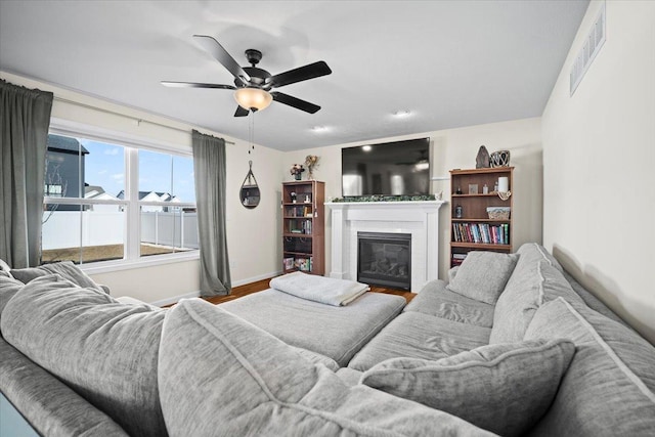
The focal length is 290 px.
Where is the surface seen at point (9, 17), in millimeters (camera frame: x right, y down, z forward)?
(-2000, -1262, 1821)

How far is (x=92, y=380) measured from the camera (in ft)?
2.11

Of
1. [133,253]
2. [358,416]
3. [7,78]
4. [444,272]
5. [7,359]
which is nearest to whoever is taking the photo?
[358,416]

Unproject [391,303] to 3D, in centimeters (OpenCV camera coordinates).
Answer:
(49, 66, 224)

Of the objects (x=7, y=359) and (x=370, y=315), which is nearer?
(x=7, y=359)

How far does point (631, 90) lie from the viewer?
3.68 ft

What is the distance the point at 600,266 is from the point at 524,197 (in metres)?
2.69

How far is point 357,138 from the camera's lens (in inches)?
187

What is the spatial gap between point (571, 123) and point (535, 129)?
196cm

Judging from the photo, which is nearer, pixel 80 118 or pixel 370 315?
pixel 370 315

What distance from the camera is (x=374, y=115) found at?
3.61m

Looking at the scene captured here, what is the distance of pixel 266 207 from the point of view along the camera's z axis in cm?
531

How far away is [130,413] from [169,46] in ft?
7.87

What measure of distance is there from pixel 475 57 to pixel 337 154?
3.04 m

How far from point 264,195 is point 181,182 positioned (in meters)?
1.49

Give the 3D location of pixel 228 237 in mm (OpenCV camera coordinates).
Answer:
(-1562, 308, 4578)

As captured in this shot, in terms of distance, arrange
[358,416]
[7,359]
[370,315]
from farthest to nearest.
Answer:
[370,315]
[7,359]
[358,416]

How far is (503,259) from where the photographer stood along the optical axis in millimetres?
2475

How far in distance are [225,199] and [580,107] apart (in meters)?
4.14

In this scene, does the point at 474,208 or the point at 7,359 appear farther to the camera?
the point at 474,208

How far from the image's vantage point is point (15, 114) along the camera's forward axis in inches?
101

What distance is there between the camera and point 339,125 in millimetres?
4031

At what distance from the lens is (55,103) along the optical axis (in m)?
2.85
